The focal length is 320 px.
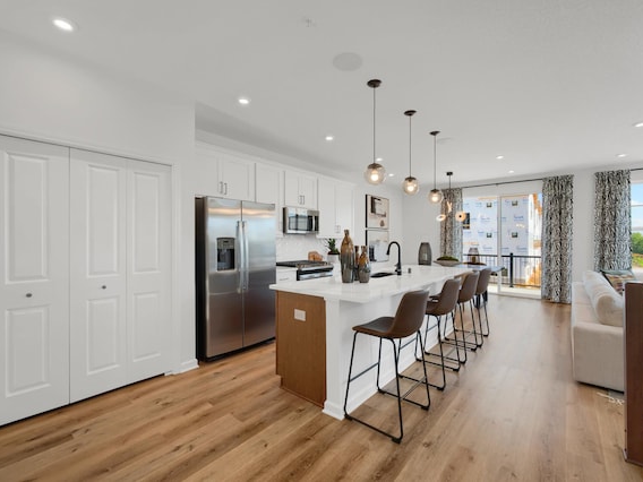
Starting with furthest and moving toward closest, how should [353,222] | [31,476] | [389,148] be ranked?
[353,222]
[389,148]
[31,476]

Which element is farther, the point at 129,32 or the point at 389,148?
the point at 389,148

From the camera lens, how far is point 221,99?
3168mm

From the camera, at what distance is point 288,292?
267 cm

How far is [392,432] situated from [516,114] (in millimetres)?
3432

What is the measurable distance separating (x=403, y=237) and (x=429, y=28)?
261 inches

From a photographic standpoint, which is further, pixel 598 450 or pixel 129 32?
pixel 129 32

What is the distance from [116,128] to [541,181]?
7338mm

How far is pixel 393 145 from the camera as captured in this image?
4.61 meters

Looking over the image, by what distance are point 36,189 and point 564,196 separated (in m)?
7.85

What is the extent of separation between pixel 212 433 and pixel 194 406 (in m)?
0.44

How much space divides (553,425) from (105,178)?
3901 mm

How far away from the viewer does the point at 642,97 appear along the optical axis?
295 centimetres

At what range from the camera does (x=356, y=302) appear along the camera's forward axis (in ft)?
7.43

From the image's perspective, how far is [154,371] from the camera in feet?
9.91

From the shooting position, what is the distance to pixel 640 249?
559 cm

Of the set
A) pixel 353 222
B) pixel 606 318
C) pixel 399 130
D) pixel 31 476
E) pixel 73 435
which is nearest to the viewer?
pixel 31 476

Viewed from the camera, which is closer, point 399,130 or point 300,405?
point 300,405

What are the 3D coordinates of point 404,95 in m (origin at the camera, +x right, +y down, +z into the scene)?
(0.81, -1.40, 3.01)

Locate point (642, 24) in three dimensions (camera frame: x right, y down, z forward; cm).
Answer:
(205, -139, 194)

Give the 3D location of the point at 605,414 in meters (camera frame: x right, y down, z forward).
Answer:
(2.08, 1.27, 2.23)

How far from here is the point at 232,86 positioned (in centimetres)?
292

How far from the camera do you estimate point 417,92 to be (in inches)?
116
